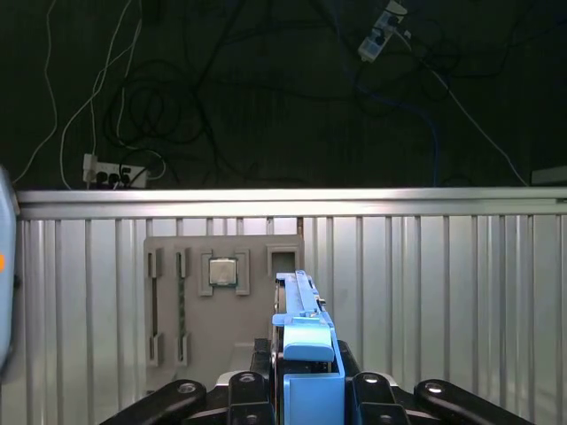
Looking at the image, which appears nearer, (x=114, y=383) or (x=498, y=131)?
(x=114, y=383)

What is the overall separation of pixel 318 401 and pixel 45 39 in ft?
5.291

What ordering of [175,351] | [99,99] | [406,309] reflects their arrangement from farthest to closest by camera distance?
1. [99,99]
2. [406,309]
3. [175,351]

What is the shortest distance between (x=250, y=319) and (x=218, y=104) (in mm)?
1002

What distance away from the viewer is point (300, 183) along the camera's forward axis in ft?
4.229

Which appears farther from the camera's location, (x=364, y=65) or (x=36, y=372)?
(x=364, y=65)

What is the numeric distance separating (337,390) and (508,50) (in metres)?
1.610

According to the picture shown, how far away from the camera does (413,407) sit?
0.105m

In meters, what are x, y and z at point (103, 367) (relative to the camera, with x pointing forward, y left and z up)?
(0.459, 0.239, -0.200)

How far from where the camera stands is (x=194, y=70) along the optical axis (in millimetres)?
1271

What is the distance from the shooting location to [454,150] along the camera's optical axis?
1313 millimetres

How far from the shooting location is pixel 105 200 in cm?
45.8

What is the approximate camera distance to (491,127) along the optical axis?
1.316 m

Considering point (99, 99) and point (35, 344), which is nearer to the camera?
point (35, 344)

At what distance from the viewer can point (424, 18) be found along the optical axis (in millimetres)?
1295

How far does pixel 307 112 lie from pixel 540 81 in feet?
2.948

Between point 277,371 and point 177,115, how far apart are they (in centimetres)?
128.3

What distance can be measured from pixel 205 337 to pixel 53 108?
1.230 meters

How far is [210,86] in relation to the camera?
1.273 m

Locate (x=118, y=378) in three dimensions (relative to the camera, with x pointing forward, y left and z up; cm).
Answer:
(46.0, 21.9, -21.4)

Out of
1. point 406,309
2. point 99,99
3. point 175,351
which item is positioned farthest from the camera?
point 99,99

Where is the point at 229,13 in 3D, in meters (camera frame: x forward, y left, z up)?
(1.267, 0.199, 0.742)

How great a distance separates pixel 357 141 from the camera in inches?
51.10
